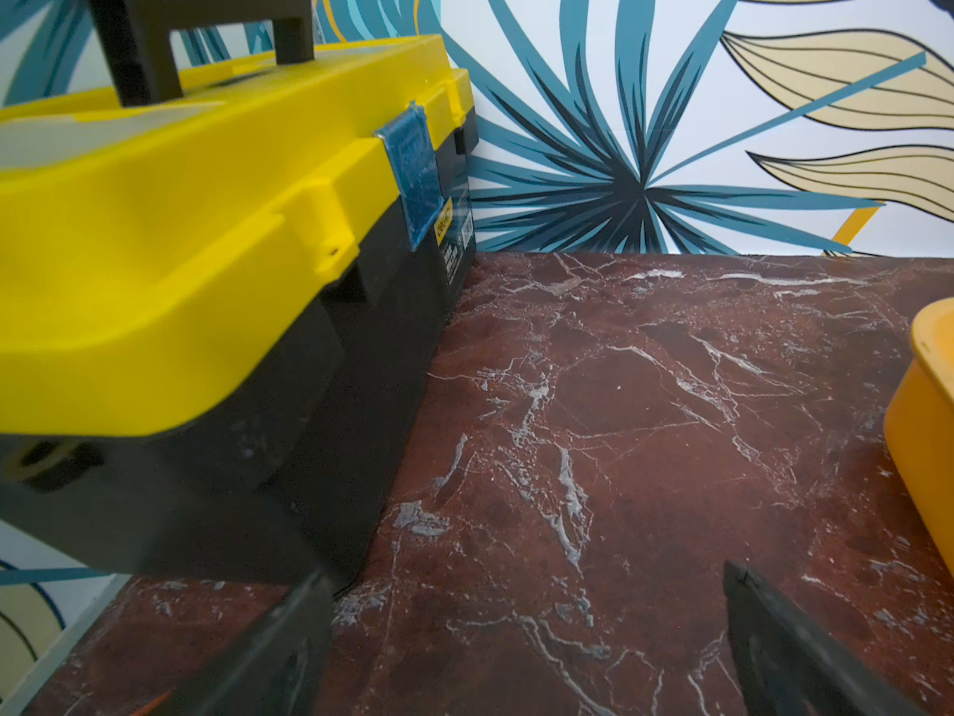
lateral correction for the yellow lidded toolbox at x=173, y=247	left: 9cm
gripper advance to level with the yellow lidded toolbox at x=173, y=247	4cm
